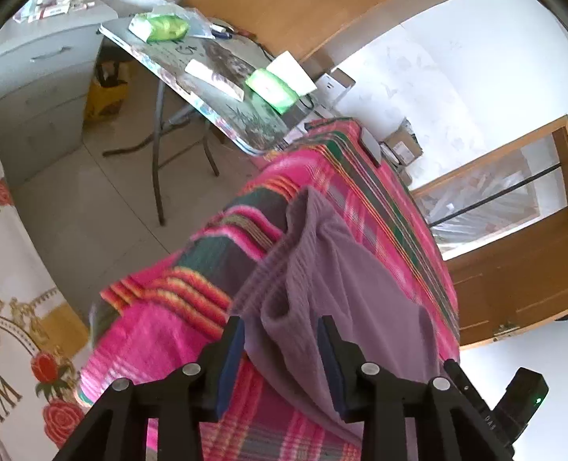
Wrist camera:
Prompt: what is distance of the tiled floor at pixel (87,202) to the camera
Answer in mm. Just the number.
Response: 654

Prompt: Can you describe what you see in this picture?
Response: My black gripper is in front of a crumpled mauve-grey cloth lying on a bright pink striped blanket, with a cluttered table, a tiled floor and some drawers behind.

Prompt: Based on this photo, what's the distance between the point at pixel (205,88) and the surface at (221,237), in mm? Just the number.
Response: 416

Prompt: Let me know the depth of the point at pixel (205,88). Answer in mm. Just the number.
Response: 424

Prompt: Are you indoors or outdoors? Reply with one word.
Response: Indoors

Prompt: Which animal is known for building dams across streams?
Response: Beavers are known for building dams across streams.

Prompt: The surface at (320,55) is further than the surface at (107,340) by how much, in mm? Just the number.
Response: 801

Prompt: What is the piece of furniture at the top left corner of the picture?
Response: It is a grey unit with drawers.

